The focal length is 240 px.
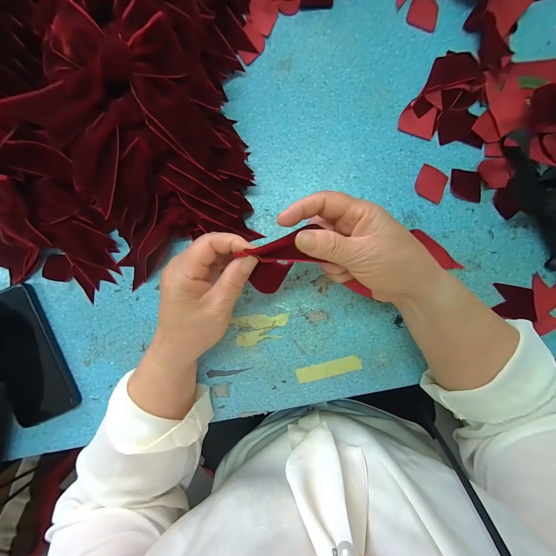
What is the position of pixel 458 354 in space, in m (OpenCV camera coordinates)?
(0.162, 0.069, 0.219)

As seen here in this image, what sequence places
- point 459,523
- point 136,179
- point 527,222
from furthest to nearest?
point 527,222 > point 136,179 > point 459,523

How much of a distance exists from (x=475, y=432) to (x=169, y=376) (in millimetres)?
308

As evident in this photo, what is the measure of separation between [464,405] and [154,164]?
0.379 m

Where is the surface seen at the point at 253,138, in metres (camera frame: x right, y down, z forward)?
(-0.029, -0.166, 0.290)

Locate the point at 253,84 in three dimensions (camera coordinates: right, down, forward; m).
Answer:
(-0.029, -0.229, 0.289)

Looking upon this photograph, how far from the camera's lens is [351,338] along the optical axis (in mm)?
290

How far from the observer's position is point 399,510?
189mm

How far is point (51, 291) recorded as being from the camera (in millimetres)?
299

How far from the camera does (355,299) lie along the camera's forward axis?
0.290m

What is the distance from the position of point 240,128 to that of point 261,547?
396mm

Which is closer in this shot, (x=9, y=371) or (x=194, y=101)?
(x=194, y=101)

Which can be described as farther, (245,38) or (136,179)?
(245,38)

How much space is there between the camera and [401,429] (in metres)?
0.351

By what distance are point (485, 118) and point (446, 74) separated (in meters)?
0.065

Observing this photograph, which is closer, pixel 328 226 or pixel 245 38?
pixel 328 226

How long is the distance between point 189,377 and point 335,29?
0.423 meters

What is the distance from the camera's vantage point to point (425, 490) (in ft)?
0.659

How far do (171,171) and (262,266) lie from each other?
5.30 inches

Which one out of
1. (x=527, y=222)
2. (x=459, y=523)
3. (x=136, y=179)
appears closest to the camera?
(x=459, y=523)

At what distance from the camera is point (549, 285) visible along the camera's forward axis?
0.278 m

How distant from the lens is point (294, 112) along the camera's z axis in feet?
0.943

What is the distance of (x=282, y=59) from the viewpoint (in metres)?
0.287
